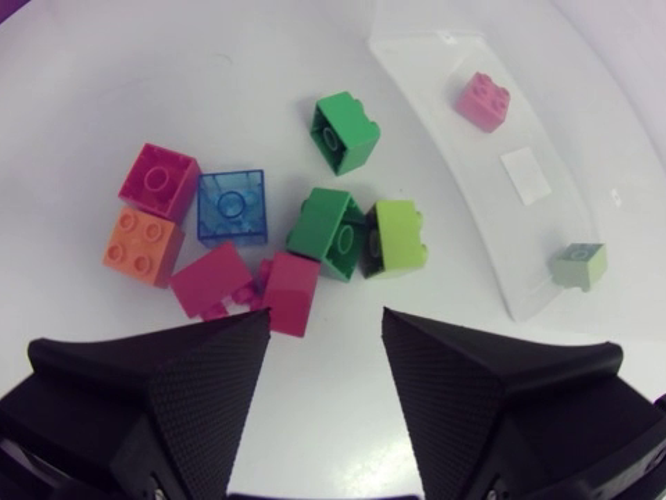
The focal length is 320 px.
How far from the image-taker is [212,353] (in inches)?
2.93

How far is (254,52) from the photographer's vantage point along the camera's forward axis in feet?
0.595

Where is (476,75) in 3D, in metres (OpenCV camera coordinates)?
(0.101, -0.120, 0.180)

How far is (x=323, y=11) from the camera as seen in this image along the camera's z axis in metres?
0.201

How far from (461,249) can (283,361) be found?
11.7 centimetres

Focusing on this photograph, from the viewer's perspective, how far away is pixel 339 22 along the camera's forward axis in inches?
7.88

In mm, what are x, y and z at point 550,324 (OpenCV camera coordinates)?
(150, 53, 177)

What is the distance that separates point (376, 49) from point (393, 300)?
178 millimetres

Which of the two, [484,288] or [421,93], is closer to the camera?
[484,288]

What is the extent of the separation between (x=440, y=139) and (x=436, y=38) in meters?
0.113

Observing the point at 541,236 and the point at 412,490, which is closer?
the point at 412,490

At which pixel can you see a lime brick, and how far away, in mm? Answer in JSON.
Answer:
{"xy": [400, 232], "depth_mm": 136}

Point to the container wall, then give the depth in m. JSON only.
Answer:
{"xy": [461, 174], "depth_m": 0.186}

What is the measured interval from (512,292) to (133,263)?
211mm

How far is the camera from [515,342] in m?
0.070

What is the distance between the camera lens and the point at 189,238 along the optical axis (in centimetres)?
15.1

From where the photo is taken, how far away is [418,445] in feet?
0.289

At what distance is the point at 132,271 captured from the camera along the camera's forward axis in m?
0.125

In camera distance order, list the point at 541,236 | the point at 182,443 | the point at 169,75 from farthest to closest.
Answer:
1. the point at 541,236
2. the point at 169,75
3. the point at 182,443
